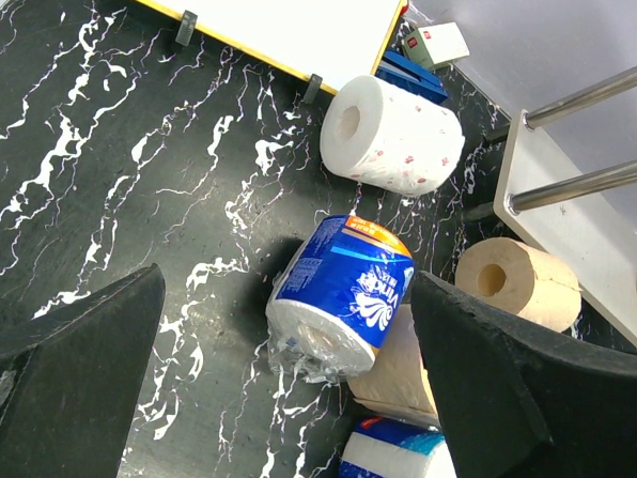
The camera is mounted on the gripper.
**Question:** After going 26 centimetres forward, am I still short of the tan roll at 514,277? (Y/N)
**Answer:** N

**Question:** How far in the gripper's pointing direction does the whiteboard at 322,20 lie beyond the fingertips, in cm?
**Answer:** 37.4 centimetres more.

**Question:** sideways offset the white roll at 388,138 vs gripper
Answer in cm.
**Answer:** 9.6 centimetres right.

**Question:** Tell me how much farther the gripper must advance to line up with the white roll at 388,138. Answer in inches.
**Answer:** 9.7 inches from the fingertips.

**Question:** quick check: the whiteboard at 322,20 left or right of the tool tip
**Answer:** The whiteboard at 322,20? right.

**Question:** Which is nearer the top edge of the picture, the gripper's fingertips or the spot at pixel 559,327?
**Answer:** The gripper's fingertips are closer to the top edge than the spot at pixel 559,327.

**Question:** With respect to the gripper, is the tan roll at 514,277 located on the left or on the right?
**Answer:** Should be right.

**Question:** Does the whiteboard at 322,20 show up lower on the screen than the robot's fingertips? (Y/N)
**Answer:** N.

